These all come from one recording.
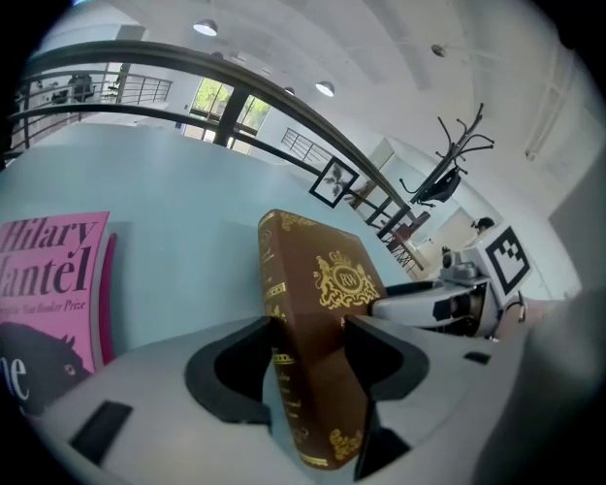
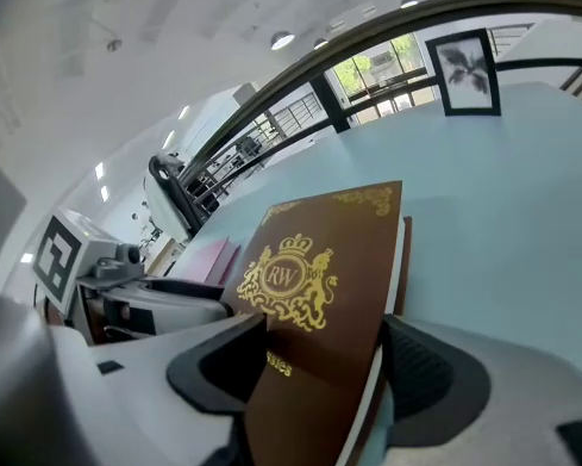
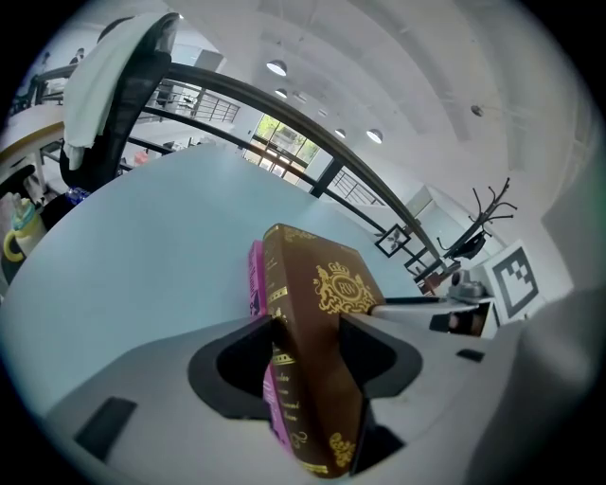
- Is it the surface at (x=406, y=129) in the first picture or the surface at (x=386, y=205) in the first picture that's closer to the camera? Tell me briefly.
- The surface at (x=386, y=205) in the first picture, I think.
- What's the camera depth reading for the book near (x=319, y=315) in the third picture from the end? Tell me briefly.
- Approximately 0.11 m.
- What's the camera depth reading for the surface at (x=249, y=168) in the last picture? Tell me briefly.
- Roughly 0.45 m from the viewpoint.
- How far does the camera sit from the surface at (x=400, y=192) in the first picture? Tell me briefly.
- I'd say 3.67 m.
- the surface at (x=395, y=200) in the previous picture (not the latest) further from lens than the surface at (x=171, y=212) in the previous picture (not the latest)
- No.
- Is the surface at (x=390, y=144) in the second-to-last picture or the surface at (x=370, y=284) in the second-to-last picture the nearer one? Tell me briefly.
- Closer: the surface at (x=370, y=284) in the second-to-last picture
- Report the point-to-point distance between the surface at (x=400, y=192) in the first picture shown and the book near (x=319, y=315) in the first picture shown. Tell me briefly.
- About 4.79 m, straight-line.
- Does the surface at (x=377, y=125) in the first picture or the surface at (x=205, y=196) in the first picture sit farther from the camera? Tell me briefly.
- The surface at (x=377, y=125) in the first picture is deeper.
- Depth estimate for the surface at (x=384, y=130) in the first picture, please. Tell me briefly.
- The surface at (x=384, y=130) in the first picture sits about 2.67 m away.
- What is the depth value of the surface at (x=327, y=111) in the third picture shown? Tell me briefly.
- About 4.19 m.
